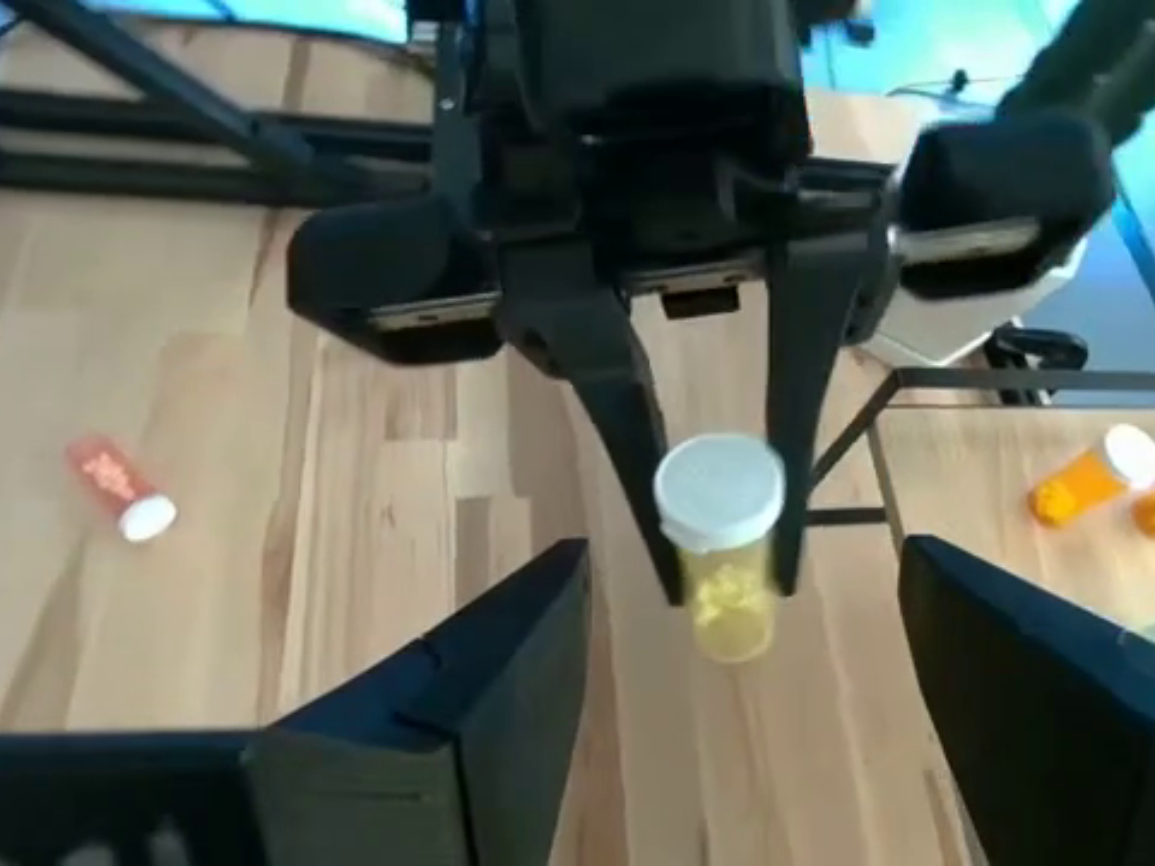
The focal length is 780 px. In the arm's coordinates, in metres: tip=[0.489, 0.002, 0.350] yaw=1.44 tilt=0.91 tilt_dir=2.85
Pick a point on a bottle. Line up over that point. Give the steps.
Bottle: at (720, 542)
Going straight down, the gripper lands at: (567, 806)
Error right in the image ~ 0.006 m
Error up in the image ~ 0.023 m
Image right, in the arm's axes = (cos(yaw), sin(yaw)) = (cos(1.44), sin(1.44)) = (0.130, 0.991)
Image up, in the arm's axes = (-sin(yaw), cos(yaw)) = (-0.991, 0.130)
Move = error right * image right + error up * image up = 0.006 * (0.130, 0.991) + 0.023 * (-0.991, 0.130) = (-0.022, 0.009) m
Goal = tip + move = (0.489, 0.002) + (-0.022, 0.009) = (0.467, 0.011) m
Distance to move = sqrt((-0.022)**2 + 0.009**2) = 0.024 m
Already lined up (within 0.02 m)? 0.024 >= 0.02, so no
